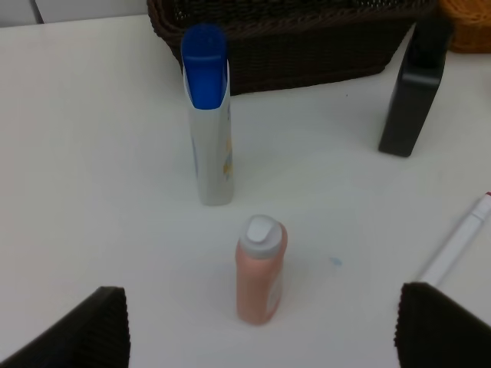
At what distance from the camera does the blue-capped bottle seen at (209, 115) appear? Use a full sentence.
Answer:
The blue-capped bottle seen at (209, 115) sits 346 mm from the camera.
Quick one: is the blue-capped bottle seen at (209, 115) under 10 mm wide?
Answer:
No
Q: distance between the marker seen at (458, 243) and the blue-capped bottle seen at (209, 115)? Use a full sentence.
Answer:
Going straight from the marker seen at (458, 243) to the blue-capped bottle seen at (209, 115) covers 256 mm.
What's the distance to the pink bottle seen at (261, 270) from the camera position? Use a full sentence.
Answer:
The pink bottle seen at (261, 270) appears at a camera distance of 310 mm.
